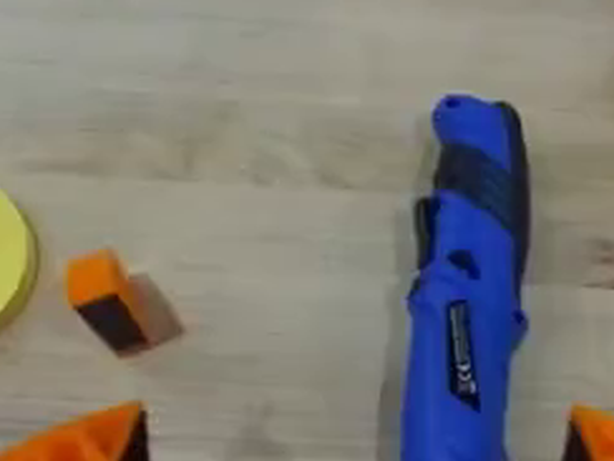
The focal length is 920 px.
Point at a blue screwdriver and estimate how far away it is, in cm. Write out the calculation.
Location: (474, 215)
Edge pixels: (411, 331), (519, 337)
Apparent size = √((519 - 411)² + (337 - 331)²) = 108 px
Real size ≈ 4.9 cm
Depth = focal length × real size / apparent size = 920 × 4.9 / 108 = 41.7 cm
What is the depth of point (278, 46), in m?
0.48
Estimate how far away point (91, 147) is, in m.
0.47
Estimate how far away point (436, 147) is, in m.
0.47
